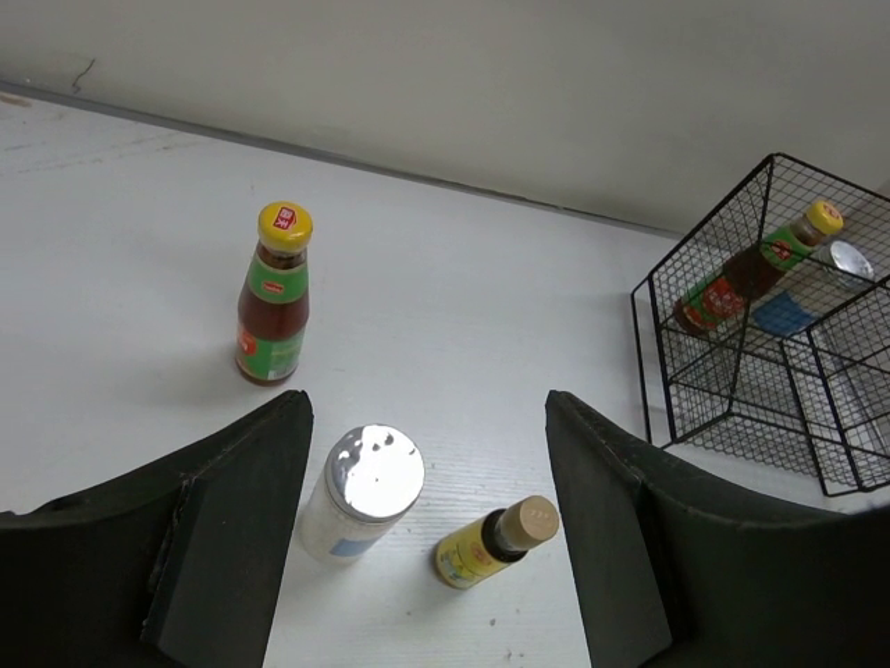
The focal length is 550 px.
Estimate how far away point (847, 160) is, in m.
0.730
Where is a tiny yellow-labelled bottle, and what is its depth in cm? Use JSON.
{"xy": [494, 543], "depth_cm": 35.5}
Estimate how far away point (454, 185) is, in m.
0.693
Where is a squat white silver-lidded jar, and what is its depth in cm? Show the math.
Location: (365, 490)
Edge pixels: (325, 463), (390, 528)
Apparent size = sqrt((390 - 325)^2 + (528 - 463)^2) = 92 px
Physical size: about 5.3 cm
Depth = focal length * physical size / apparent size = 550 * 5.3 / 92 = 31.7 cm
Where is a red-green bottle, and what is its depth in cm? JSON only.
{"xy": [274, 295], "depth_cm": 36.6}
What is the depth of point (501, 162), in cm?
68.5
